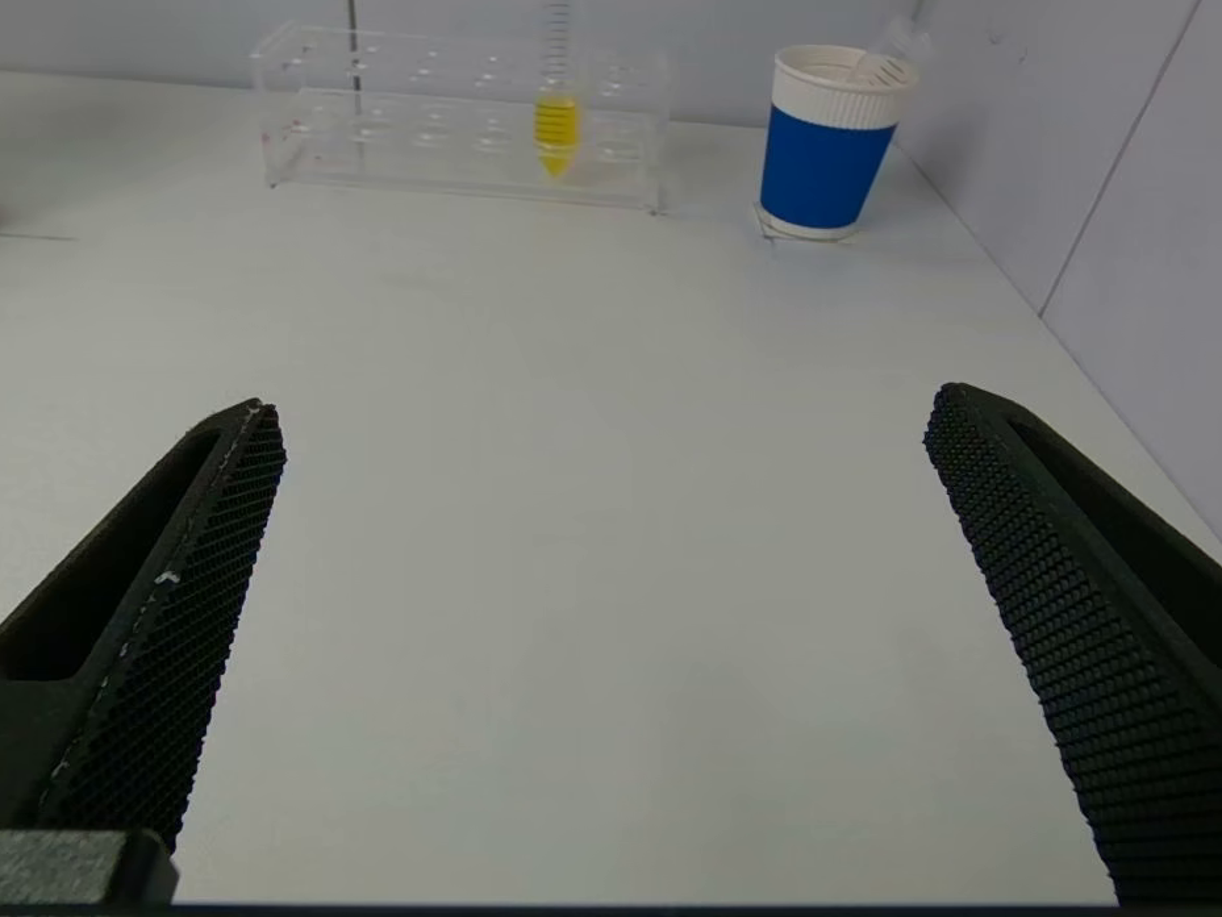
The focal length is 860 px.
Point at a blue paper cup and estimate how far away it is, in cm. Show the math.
Pixel: (833, 123)
Endpoints: (826, 238), (849, 48)
Span in the image = sqrt((849 - 826)^2 + (238 - 48)^2) = 191 px
Actual span: about 11.0 cm
Depth = focal length * actual span / span in the image = 860 * 11.0 / 191 = 49.5 cm
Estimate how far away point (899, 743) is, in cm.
24.1
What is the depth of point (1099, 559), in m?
0.085
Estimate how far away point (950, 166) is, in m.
0.558
